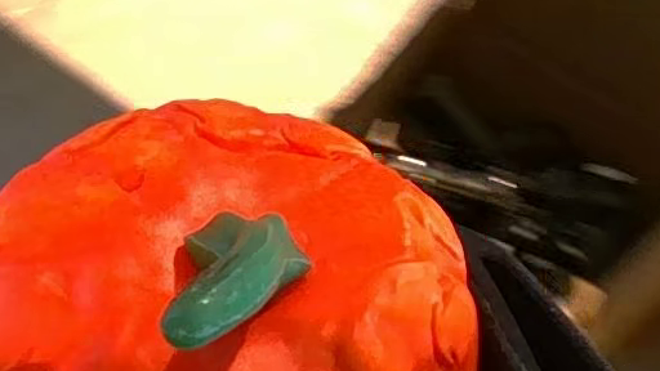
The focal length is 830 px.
(1) How far from pixel (x=481, y=129) is pixel (x=514, y=220)? Answer in m. Leave out the unit.
Solution: 0.14
(2) How far away does pixel (x=481, y=129) sit from the point where this was shot? Answer in m. Leave out the unit.
Solution: 1.23
(3) Figure out the depth difference between pixel (x=199, y=14) and the closer pixel (x=415, y=159)
Answer in m. Leave out the unit.
Solution: 0.19
(4) depth of pixel (x=206, y=5)
Answer in m. Leave out the unit.
Solution: 1.36
